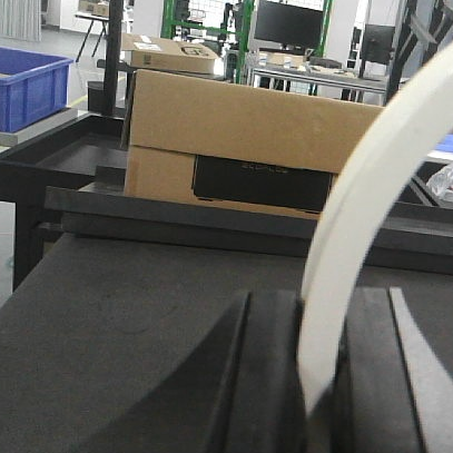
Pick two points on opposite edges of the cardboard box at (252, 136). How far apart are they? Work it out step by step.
True size ~ 21.1 cm
Edges: (241, 210), (259, 90)
Size in pixels = sqrt((259 - 241)**2 + (210 - 90)**2) = 121 px
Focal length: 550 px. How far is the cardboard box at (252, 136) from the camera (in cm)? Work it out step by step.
Distance = focal length * true size / size in pixels = 550 * 21.1 / 121 = 95.9 cm
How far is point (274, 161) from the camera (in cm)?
95.2
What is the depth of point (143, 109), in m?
0.91
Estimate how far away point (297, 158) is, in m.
0.96
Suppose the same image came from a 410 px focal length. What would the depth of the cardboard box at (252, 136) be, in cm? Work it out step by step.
Distance = focal length * true size / size in pixels = 410 * 21.1 / 121 = 71.5 cm
